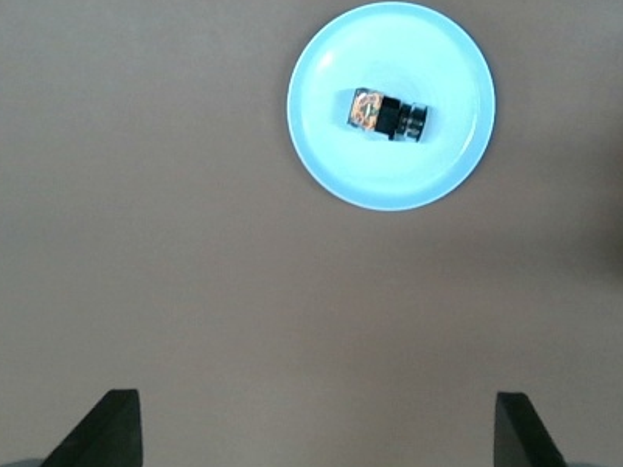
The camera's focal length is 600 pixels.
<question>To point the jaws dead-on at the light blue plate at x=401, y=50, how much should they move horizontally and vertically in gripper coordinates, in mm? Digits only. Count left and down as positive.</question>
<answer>-51, -161</answer>
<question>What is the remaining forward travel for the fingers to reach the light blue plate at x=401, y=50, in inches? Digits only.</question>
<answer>15.5</answer>
